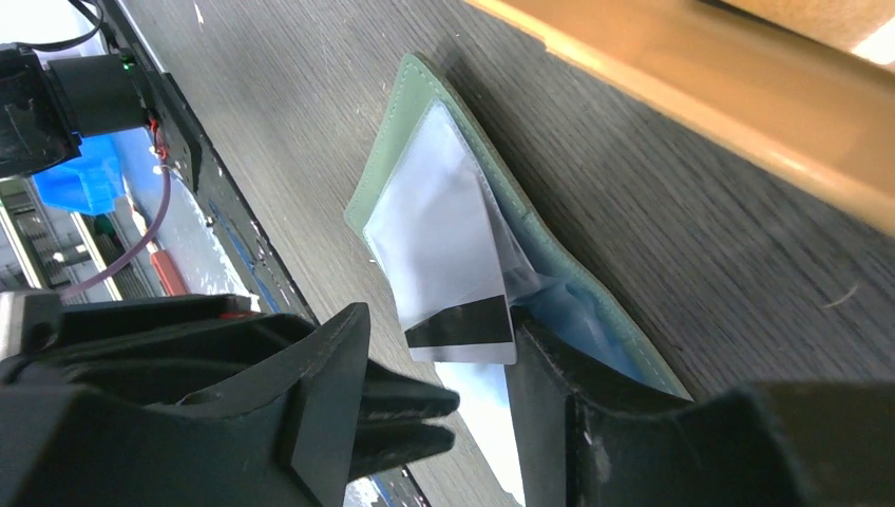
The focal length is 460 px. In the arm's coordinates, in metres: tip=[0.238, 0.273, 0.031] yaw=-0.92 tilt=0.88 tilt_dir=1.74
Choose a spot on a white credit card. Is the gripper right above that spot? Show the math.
White credit card: pixel (443, 232)
Where the gripper would land: (442, 309)
Gap right in the picture ≈ -0.005 m
Gap up in the picture ≈ 0.024 m
Picture right, in the arm's axes = (cos(yaw), sin(yaw)) = (cos(-0.92), sin(-0.92)) = (0.606, -0.796)
Picture up, in the arm's axes = (-sin(yaw), cos(yaw)) = (0.796, 0.606)
Move = gap right × picture right + gap up × picture up = -0.005 × (0.606, -0.796) + 0.024 × (0.796, 0.606) = (0.016, 0.019) m
New position = tip + move = (0.238, 0.273) + (0.016, 0.019) = (0.254, 0.292) m
Length of the move = √(0.016² + 0.019²) = 0.025 m
Lined up (within 0.02 m)? 0.025 ≥ 0.02, so no
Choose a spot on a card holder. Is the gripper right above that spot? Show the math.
Card holder: pixel (422, 85)
Where the gripper would land: (442, 309)
Gap right in the picture ≈ -0.020 m
Gap up in the picture ≈ 0.067 m
Picture right, in the arm's axes = (cos(yaw), sin(yaw)) = (cos(-0.92), sin(-0.92)) = (0.606, -0.796)
Picture up, in the arm's axes = (-sin(yaw), cos(yaw)) = (0.796, 0.606)
Move = gap right × picture right + gap up × picture up = -0.020 × (0.606, -0.796) + 0.067 × (0.796, 0.606) = (0.041, 0.057) m
New position = tip + move = (0.238, 0.273) + (0.041, 0.057) = (0.279, 0.330) m
Length of the move = √(0.041² + 0.057²) = 0.070 m
Lined up (within 0.02 m)? 0.070 ≥ 0.02, so no
